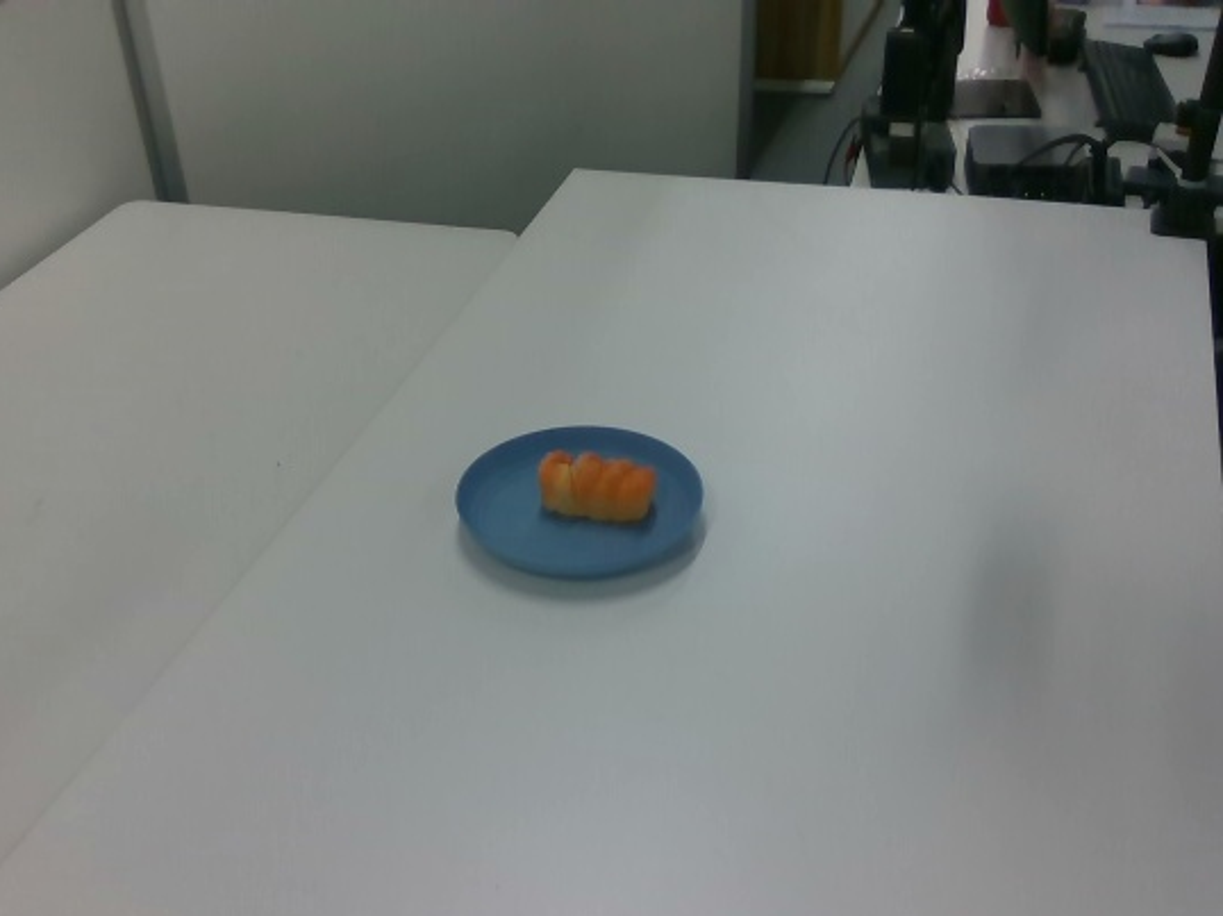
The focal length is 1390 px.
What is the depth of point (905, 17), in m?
0.976
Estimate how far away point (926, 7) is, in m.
0.966
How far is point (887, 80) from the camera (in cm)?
97.3
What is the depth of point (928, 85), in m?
0.989
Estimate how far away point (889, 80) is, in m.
0.972
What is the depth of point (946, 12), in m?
1.003
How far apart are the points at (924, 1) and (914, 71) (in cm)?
5.0
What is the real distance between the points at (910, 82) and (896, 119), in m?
0.028
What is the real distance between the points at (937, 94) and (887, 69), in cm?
12.9
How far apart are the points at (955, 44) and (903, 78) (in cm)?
9.4
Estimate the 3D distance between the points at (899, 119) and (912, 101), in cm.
1.7
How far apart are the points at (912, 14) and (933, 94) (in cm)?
11.8
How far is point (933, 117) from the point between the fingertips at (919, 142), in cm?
4.4
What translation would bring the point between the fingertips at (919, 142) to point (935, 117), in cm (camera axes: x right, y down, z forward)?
2.1, -2.7, 2.7
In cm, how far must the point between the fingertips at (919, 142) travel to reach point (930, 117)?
4.4
